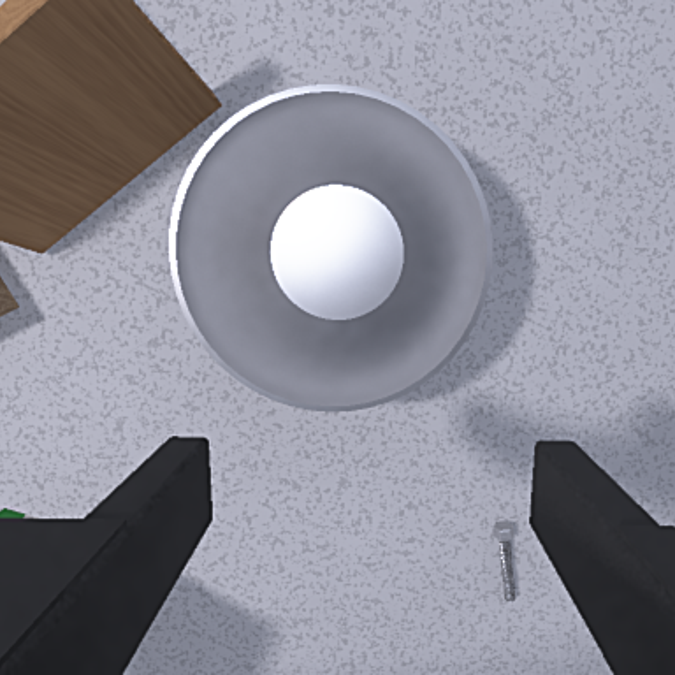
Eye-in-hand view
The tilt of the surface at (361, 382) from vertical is 23°.
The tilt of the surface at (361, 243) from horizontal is 0°.
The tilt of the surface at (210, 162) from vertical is 12°.
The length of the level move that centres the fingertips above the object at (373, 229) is 4.7 cm.
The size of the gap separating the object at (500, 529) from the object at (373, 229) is 10.7 cm.
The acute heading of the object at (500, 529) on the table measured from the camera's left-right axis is 81°.
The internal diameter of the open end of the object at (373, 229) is 11.9 cm.
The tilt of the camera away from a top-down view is 11°.
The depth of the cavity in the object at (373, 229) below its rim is 4.7 cm.
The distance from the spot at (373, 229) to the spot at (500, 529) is 16.6 cm.
